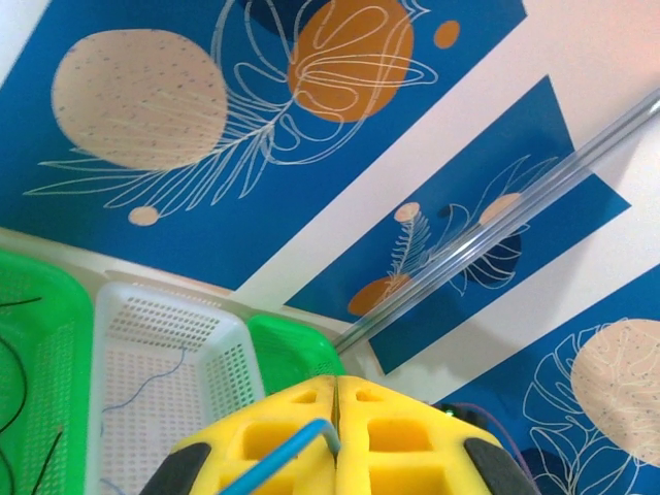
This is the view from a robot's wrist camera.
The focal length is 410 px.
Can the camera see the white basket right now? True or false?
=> true
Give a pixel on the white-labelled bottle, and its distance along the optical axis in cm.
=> not in the image
